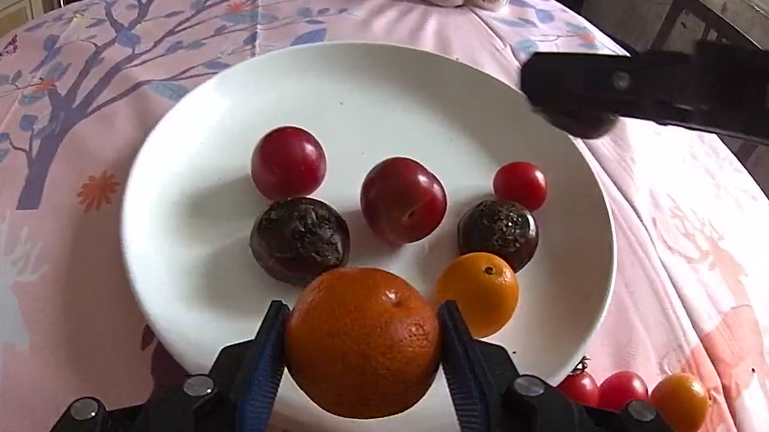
### In three-dimensional space, how far apart are the orange at pixel column 362, row 334 and the white plate at pixel column 373, row 103 (m)?
0.204

### Is the white plate at pixel column 373, row 103 or the cherry tomato at pixel column 519, row 181 the nearer one?
cherry tomato

### open gripper how much for the orange at pixel column 362, row 334 (m)?
0.042

